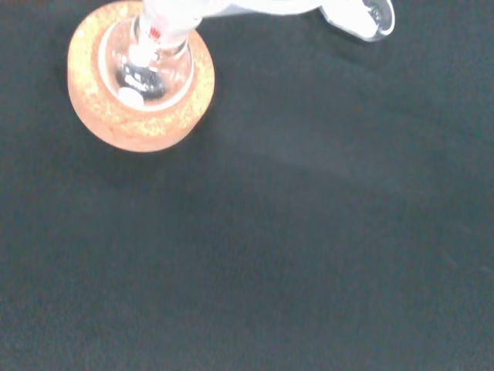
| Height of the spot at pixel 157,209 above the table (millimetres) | 0 |
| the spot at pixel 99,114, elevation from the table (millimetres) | 28 |
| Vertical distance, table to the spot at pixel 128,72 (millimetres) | 41 |
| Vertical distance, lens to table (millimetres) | 274 |
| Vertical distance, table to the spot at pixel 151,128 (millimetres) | 29 |
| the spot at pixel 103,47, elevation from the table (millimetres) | 35 |
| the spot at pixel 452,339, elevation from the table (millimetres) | 0 |
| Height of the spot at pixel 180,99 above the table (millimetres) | 33 |
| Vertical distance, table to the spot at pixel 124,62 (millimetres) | 42 |
